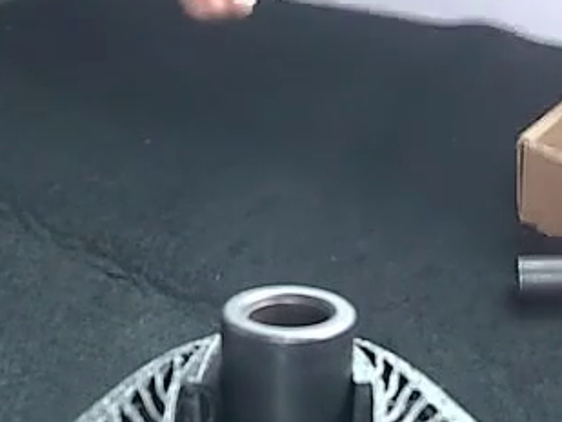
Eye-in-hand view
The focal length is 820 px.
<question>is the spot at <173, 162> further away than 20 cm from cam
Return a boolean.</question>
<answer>true</answer>
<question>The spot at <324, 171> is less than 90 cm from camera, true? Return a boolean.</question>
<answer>true</answer>
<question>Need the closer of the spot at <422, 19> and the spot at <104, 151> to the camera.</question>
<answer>spot at <104, 151></answer>
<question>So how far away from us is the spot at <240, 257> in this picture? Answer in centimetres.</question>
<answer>36.3</answer>
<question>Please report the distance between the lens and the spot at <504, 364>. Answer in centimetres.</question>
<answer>28.8</answer>
